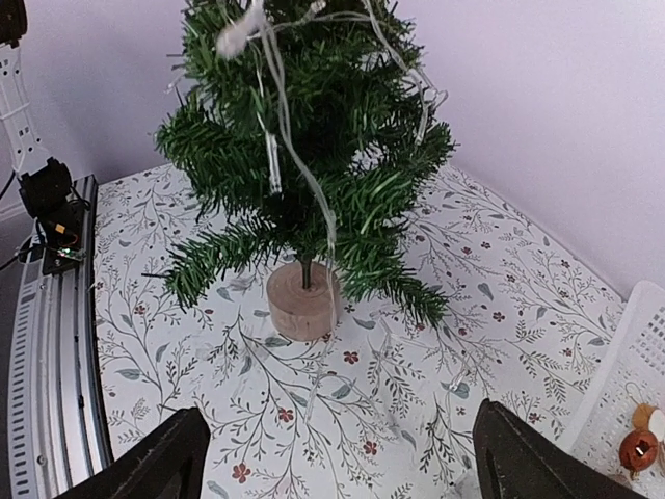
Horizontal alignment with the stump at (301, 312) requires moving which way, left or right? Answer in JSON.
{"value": "left"}
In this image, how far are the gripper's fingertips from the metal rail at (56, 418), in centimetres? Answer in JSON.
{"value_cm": 38.4}
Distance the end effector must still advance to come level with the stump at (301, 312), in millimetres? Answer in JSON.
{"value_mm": 235}
